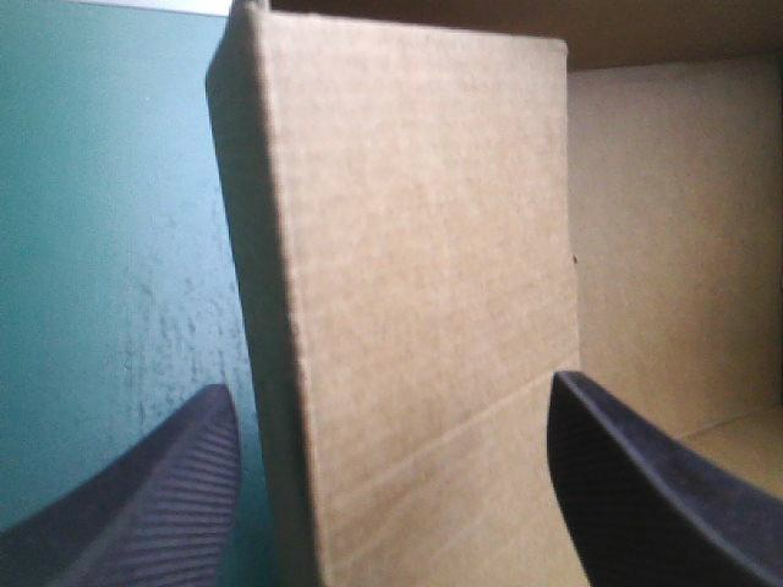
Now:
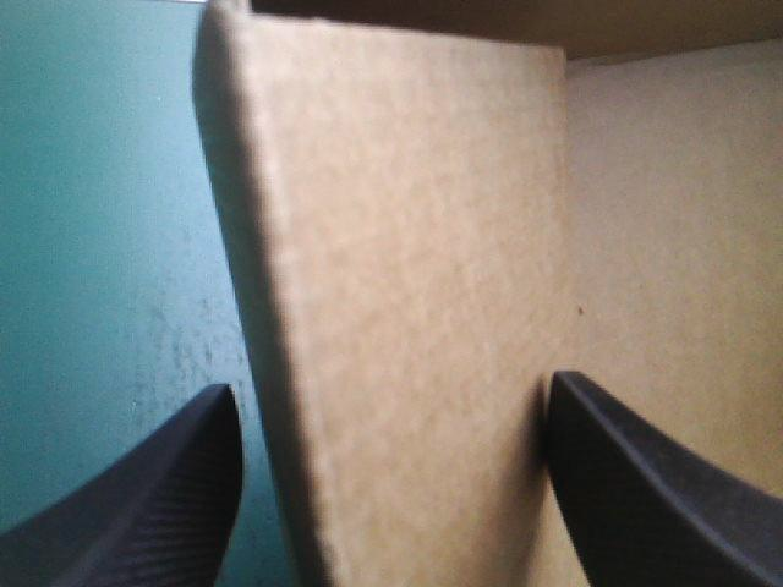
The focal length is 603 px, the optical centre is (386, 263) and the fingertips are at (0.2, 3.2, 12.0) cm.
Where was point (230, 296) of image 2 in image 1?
[212, 276]
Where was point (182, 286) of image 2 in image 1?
[168, 266]
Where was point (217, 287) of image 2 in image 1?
[199, 268]
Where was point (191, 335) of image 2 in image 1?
[176, 310]
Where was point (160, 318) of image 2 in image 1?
[148, 294]
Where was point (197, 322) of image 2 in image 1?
[182, 298]
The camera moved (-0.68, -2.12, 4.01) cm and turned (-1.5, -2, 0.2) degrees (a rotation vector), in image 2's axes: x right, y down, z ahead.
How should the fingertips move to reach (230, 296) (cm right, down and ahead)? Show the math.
In image 1: (212, 276)
Lens distortion: small
With the camera's turn undone = (212, 276) rotated by (1.5, 2, -0.2) degrees = (235, 261)
Parallax in y = 261 - 296 = -35 px
Pixels from centre = 261 - 263 = -2 px
Depth = (focal length · move down - pixels from centre · move ahead) / parallax = (603 · (-2.12) - (-2) · 4.01) / (-35) = (-1278.36 - (-8.02)) / (-35) = -1270.34 / (-35) = 36.3 cm
Right of the camera = (x - centre x) · depth / focal length = (230 - 386) · 36.3 / 603 = -9.4 cm
Down from the camera = (y - centre y) · depth / focal length = (296 - 263) · 36.3 / 603 = 2.0 cm
Offset = (right, down, depth) - fingertips = (-9.4, 2.0, 36.3) - (0.2, 3.2, 12.0) = (-9.6, -1.2, 24.3) cm
Would the fingertips close on that exact spot? no
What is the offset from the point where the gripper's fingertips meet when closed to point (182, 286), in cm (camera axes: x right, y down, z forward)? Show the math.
In image 1: (168, 266)
Lens distortion: small
With the camera's turn undone = (168, 266) rotated by (1.5, 2, -0.2) degrees = (191, 251)
Parallax in y = 251 - 286 = -35 px
Pixels from centre = 251 - 263 = -12 px
Depth = (focal length · move down - pixels from centre · move ahead) / parallax = (603 · (-2.12) - (-12) · 4.01) / (-35) = (-1278.36 - (-48.12)) / (-35) = -1230.24 / (-35) = 35.1 cm
Right of the camera = (x - centre x) · depth / focal length = (182 - 386) · 35.1 / 603 = -11.9 cm
Down from the camera = (y - centre y) · depth / focal length = (286 - 263) · 35.1 / 603 = 1.3 cm
Offset = (right, down, depth) - fingertips = (-11.9, 1.3, 35.1) - (0.2, 3.2, 12.0) = (-12.1, -1.9, 23.1) cm
Would the fingertips close on that exact spot? no
